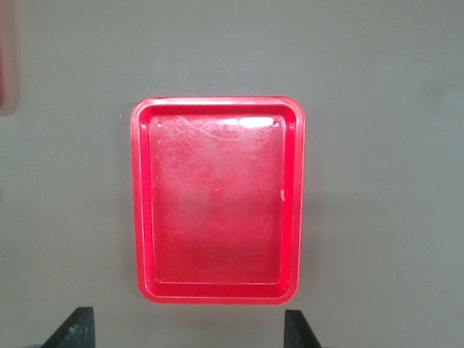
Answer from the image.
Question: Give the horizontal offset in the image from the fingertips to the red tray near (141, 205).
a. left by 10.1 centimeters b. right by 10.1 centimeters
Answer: a

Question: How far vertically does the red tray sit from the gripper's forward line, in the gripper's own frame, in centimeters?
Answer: up by 0.7 centimeters

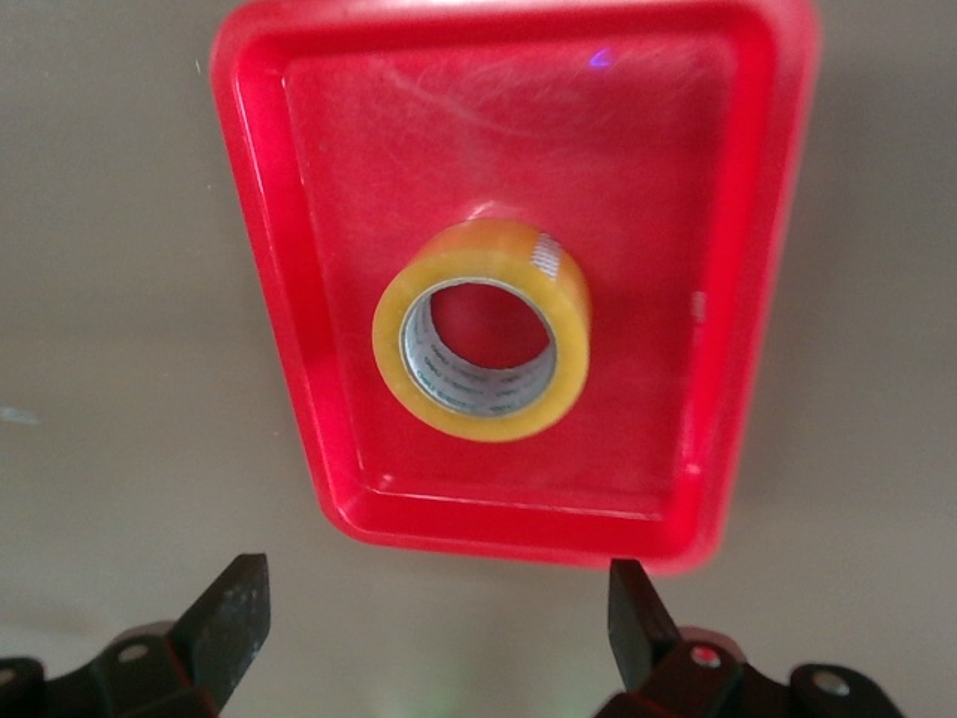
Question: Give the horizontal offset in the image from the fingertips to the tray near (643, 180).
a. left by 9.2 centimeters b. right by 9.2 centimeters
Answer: b

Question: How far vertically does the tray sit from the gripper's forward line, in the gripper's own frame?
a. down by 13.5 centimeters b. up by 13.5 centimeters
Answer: b

